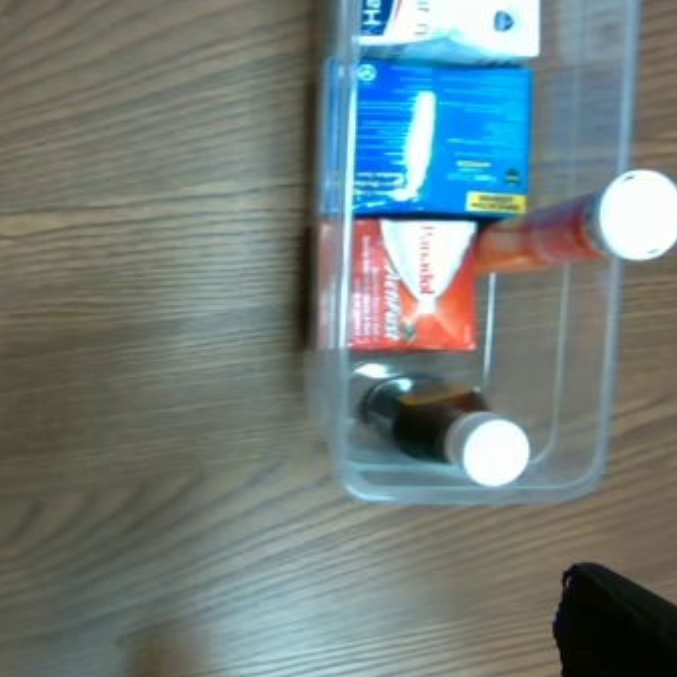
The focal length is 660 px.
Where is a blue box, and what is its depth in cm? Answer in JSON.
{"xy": [442, 115], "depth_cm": 34.6}
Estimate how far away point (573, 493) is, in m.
0.30
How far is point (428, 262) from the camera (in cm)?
35.7
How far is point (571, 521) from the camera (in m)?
0.41
